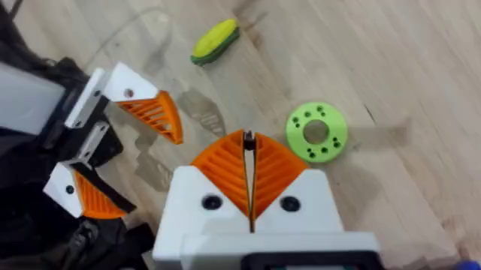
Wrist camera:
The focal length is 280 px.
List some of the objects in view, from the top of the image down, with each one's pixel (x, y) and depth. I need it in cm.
1. yellow green toy corn: [216, 40]; 42.3 cm
2. green plastic ring: [336, 141]; 39.9 cm

